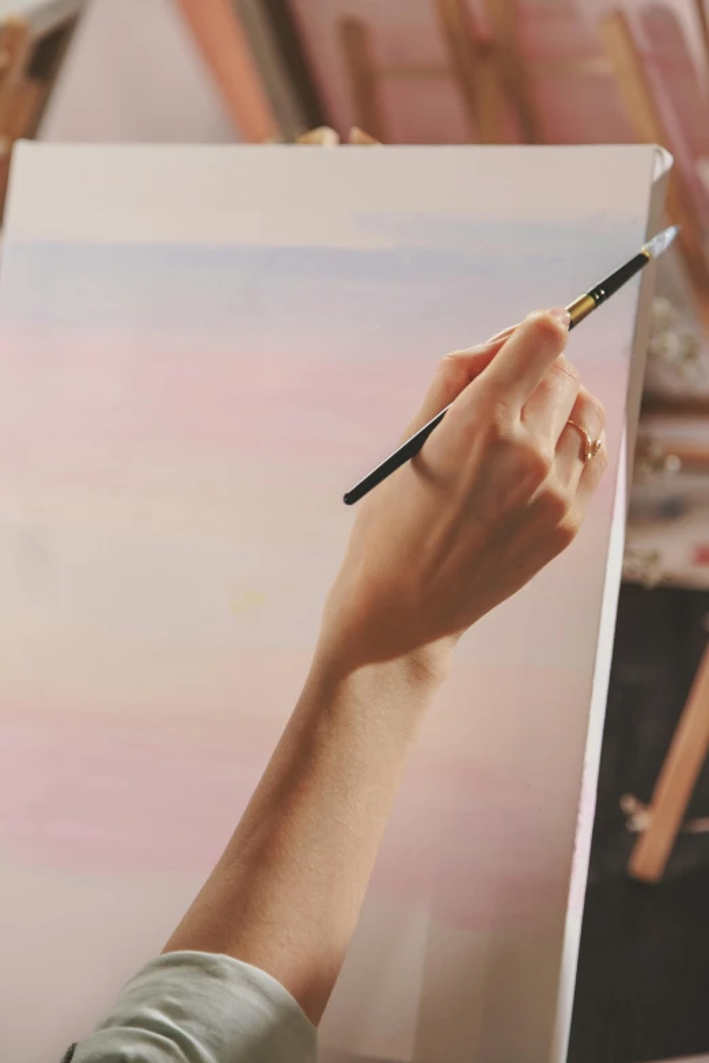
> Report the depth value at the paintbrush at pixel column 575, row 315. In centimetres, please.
Approximately 65.6 centimetres
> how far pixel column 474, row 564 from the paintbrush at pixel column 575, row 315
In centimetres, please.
Approximately 11.9 centimetres
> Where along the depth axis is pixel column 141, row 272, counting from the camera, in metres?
Approximately 0.784 metres
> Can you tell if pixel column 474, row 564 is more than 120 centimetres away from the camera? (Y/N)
N
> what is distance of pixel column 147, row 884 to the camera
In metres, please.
Approximately 0.707 metres
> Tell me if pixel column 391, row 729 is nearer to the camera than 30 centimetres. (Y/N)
N
